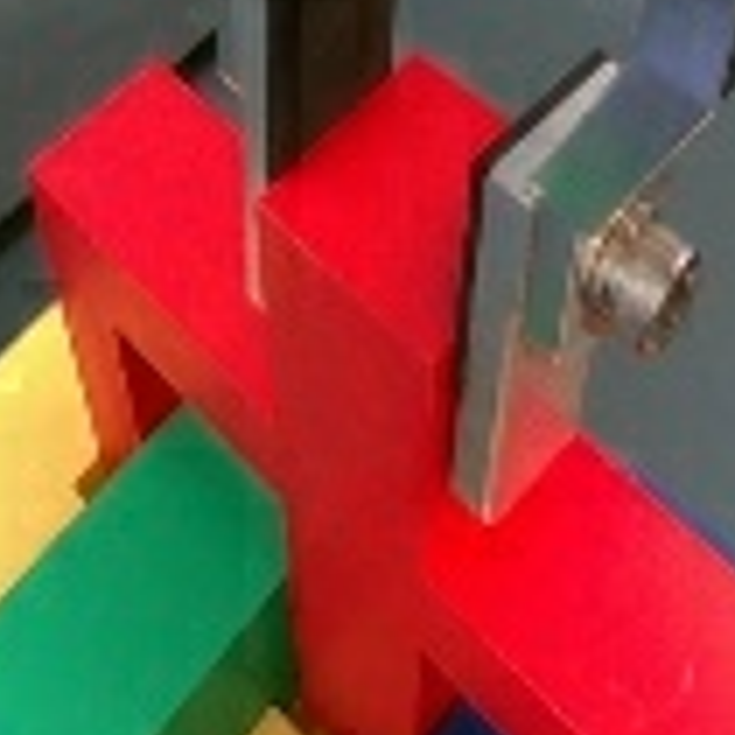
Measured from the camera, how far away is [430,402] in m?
0.13

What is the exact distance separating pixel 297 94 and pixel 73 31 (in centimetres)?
24.8

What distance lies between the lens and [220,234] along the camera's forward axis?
190 millimetres

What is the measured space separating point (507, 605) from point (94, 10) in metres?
0.27

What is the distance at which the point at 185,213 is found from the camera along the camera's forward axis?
0.632 feet

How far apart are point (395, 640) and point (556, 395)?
0.05 meters

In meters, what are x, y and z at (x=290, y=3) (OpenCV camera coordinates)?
(-0.009, -0.033, 0.138)

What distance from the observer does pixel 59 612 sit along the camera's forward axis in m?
0.19

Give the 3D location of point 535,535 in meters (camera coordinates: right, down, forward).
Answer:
(0.024, 0.018, 0.159)

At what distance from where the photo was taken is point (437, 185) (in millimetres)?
146

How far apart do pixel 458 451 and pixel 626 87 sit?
39 mm

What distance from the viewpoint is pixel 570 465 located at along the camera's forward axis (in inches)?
6.51

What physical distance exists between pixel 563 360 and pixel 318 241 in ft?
0.11

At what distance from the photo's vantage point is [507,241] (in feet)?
0.38

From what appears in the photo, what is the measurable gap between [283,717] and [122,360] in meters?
0.06

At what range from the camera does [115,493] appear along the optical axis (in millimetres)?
207

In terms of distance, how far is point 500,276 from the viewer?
0.12 metres

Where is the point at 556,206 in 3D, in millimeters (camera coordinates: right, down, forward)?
(19, -12, 112)
